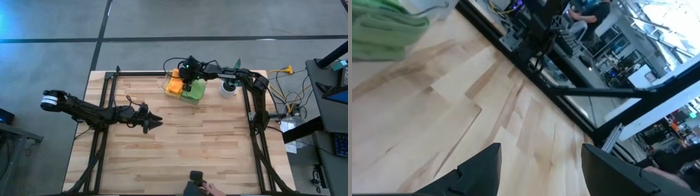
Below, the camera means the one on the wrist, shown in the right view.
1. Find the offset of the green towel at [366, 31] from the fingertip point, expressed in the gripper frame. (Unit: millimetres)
left 179 millimeters, then up 66 millimeters, then forward 139 millimeters
